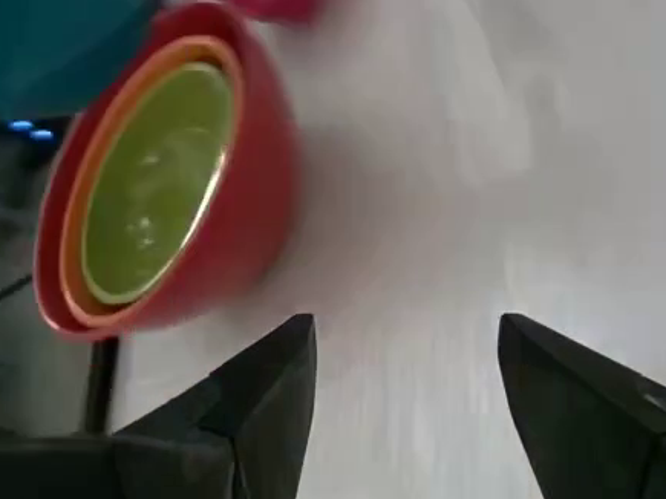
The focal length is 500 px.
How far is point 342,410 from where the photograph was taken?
286 millimetres

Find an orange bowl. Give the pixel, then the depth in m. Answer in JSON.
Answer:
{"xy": [81, 172], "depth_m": 0.378}

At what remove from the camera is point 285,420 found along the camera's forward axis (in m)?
0.080

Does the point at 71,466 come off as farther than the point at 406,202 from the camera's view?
No

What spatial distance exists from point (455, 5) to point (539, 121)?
118 mm

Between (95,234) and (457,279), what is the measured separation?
259 millimetres

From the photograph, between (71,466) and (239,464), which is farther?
(239,464)

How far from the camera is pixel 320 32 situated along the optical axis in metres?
0.413

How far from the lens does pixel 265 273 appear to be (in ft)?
1.198

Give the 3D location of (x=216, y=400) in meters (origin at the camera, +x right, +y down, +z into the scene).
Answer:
(-0.016, 0.021, 0.069)

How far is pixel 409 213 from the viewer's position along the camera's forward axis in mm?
302

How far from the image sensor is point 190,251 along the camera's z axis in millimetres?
264

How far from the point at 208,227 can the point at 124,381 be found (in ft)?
0.791

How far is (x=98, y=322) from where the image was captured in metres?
0.302

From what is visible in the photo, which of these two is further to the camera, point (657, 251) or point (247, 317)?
point (247, 317)

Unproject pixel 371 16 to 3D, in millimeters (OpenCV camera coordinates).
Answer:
(30, -180, 381)

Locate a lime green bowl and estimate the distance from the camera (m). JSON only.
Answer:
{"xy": [156, 179], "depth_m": 0.376}

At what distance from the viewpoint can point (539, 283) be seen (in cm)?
23.9

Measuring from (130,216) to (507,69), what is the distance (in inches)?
10.94
